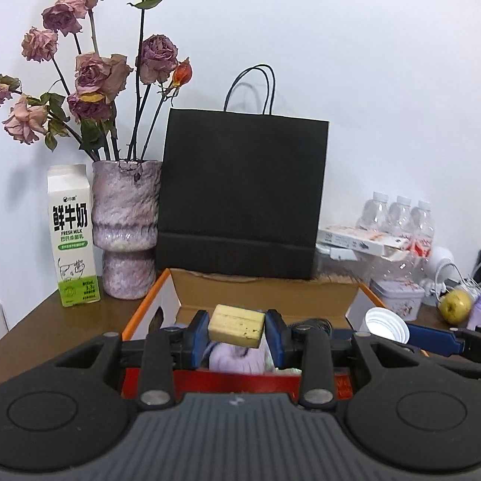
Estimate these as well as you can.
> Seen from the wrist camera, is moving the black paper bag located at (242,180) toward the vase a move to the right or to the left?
left
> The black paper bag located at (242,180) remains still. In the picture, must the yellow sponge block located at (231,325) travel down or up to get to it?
up
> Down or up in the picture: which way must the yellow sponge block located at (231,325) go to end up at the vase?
up
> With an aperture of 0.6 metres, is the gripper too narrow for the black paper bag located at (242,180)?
no
